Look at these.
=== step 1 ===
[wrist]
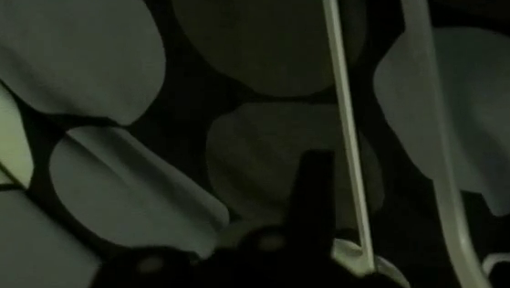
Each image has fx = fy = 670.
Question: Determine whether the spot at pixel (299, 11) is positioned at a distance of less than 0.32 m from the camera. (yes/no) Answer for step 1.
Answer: Yes.

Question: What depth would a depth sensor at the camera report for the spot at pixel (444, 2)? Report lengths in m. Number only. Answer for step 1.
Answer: 0.218

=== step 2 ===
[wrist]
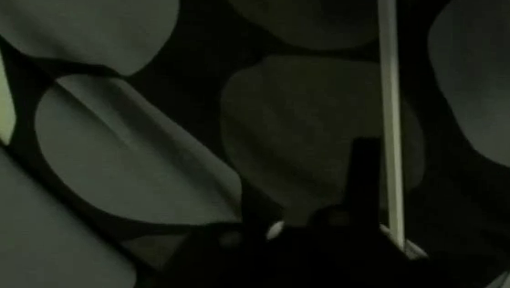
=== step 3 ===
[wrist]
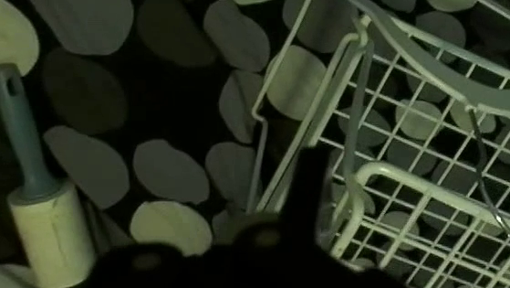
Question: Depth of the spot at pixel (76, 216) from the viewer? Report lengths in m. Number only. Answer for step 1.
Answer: 0.326

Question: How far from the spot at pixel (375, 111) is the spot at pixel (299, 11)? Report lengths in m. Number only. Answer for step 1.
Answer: 0.048

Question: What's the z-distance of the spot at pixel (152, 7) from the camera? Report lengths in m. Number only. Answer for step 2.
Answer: 0.234

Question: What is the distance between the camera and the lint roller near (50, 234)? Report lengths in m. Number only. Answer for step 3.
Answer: 0.695

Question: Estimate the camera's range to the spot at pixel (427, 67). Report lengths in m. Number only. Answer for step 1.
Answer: 0.233

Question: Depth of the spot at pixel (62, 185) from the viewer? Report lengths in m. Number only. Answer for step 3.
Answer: 0.700

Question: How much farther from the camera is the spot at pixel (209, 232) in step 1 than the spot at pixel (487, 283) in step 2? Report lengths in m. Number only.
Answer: 0.048

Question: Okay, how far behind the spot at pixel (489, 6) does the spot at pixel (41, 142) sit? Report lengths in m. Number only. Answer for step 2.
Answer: 0.082

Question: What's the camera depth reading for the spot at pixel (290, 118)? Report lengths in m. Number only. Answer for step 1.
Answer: 0.271

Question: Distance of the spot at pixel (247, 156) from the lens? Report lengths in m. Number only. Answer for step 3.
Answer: 0.707

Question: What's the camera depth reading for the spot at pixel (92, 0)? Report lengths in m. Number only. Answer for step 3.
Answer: 0.626

